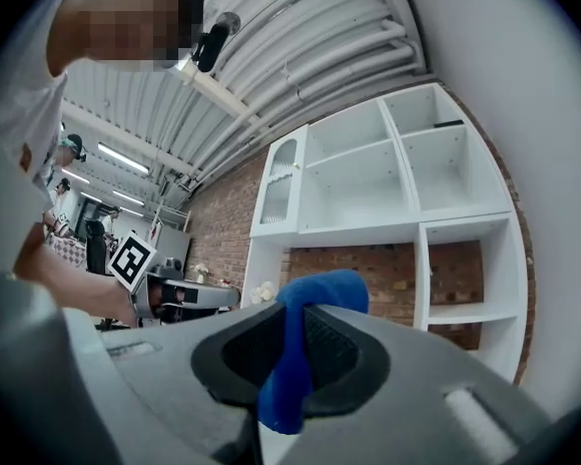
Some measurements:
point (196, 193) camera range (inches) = 127
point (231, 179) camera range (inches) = 82
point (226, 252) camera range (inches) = 61
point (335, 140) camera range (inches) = 32
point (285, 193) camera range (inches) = 28
